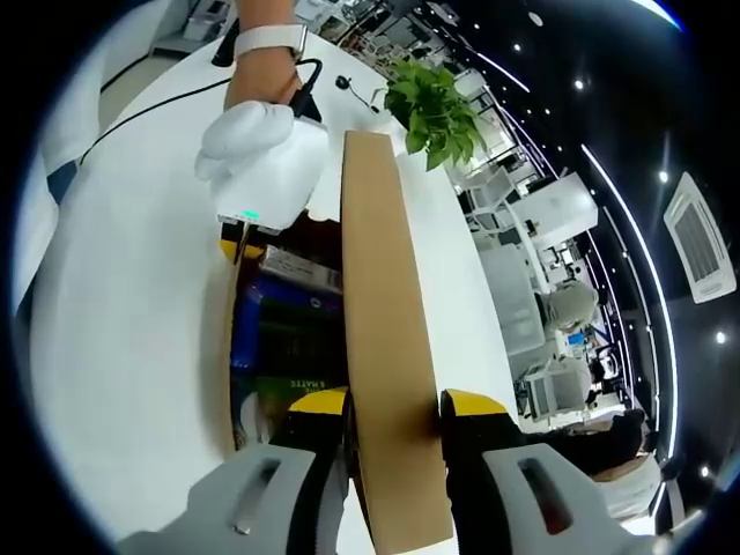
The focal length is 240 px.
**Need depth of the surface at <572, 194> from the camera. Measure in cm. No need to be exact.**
The surface at <572, 194> sits about 341 centimetres away.

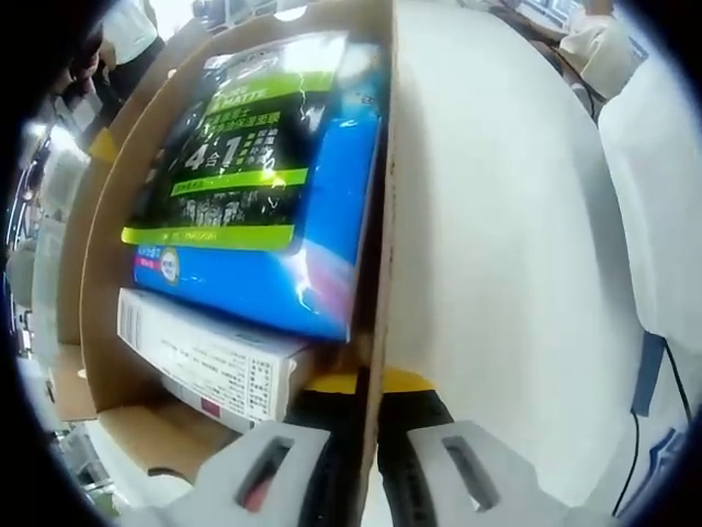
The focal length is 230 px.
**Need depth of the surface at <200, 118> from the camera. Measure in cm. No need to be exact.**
The surface at <200, 118> sits about 9 centimetres away.

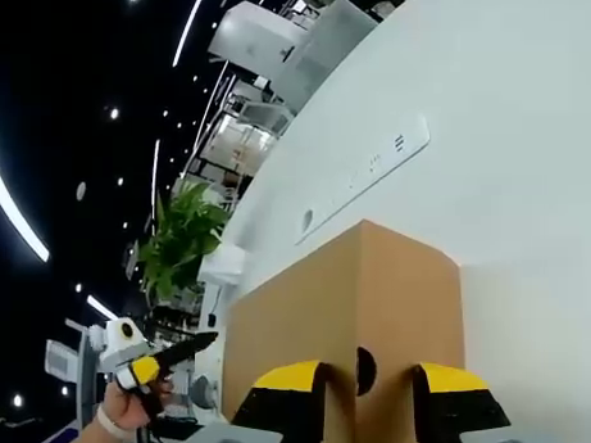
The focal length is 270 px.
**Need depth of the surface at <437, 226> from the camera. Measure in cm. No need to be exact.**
The surface at <437, 226> sits about 20 centimetres away.

